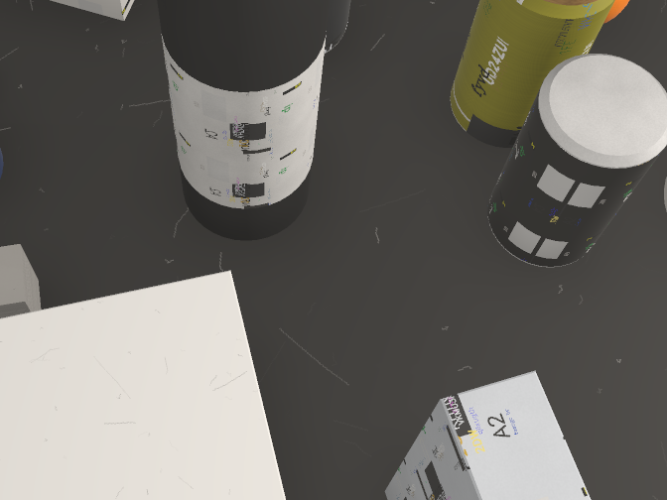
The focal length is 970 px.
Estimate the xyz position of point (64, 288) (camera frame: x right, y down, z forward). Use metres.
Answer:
(-0.152, 0.022, 0.540)

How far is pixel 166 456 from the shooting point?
0.410m

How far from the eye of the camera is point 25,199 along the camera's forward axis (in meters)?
0.562

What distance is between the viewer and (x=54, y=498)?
39.9 cm

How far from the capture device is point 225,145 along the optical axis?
18.42 inches

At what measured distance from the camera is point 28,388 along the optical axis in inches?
16.45

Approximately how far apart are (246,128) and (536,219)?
170mm

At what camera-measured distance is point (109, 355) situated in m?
0.427

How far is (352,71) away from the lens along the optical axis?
619 millimetres

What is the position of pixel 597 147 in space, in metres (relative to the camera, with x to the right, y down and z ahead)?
(0.124, -0.048, 0.461)

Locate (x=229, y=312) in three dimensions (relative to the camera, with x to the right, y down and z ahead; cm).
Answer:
(-4.7, 2.8, 44.0)

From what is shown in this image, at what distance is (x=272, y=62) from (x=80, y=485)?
196mm

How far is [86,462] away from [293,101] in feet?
0.609

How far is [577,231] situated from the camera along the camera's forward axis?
52.3 cm

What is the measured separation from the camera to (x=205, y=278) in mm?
447
